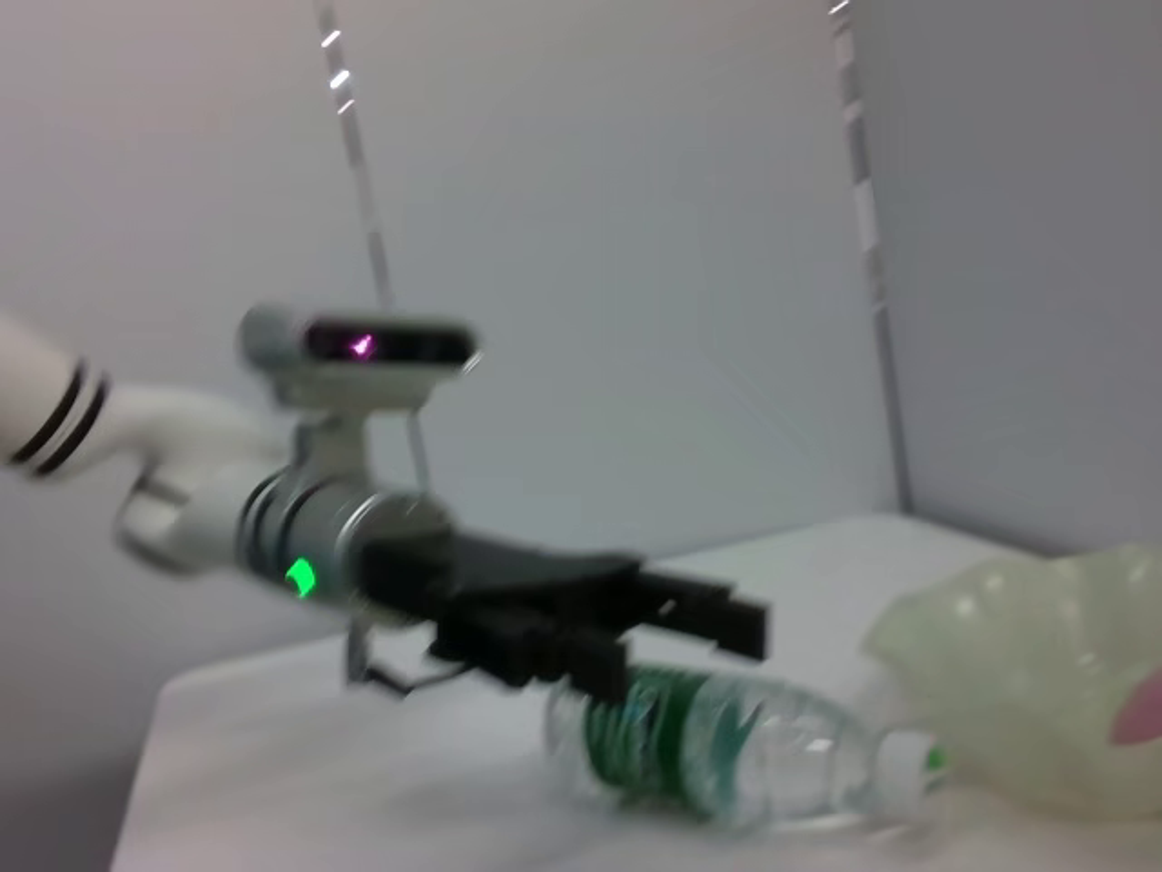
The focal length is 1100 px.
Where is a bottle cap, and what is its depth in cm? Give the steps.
Position in the image: (910, 762)
Opposite edges: (908, 731), (908, 820)
Span in the image = 820 - 731 = 89 px
Real span ≈ 3.3 cm
Depth = focal length · real span / span in the image = 1100 · 3.3 / 89 = 40.8 cm
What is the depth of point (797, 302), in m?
0.920
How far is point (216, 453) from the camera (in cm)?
50.2
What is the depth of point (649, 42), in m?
0.865
